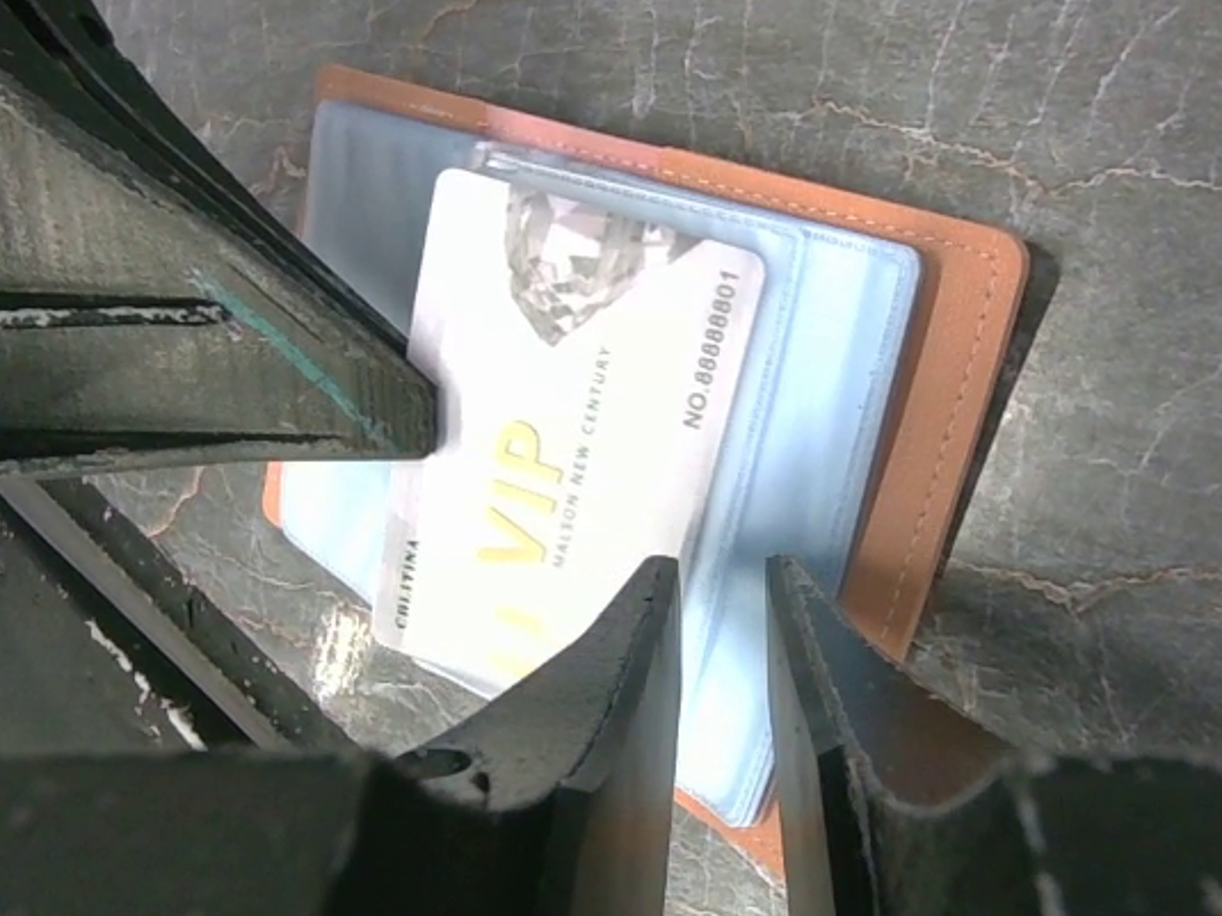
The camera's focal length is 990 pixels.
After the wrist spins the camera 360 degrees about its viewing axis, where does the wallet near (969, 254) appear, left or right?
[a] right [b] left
a
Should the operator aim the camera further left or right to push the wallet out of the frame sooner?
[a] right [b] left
b
